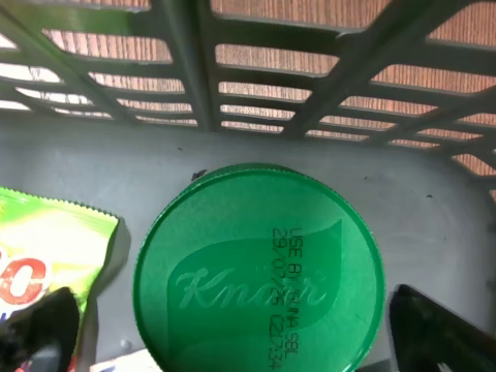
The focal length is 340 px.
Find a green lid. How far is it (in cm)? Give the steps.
Location: (259, 278)
Edges: (136, 268), (381, 268)
Apparent size = 381 - 136 = 245 px
Physical size ≈ 6.3 cm
Distance = focal length × physical size / apparent size = 340 × 6.3 / 245 = 8.7 cm
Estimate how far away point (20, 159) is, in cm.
16.4
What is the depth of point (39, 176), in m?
0.165
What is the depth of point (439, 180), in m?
0.163
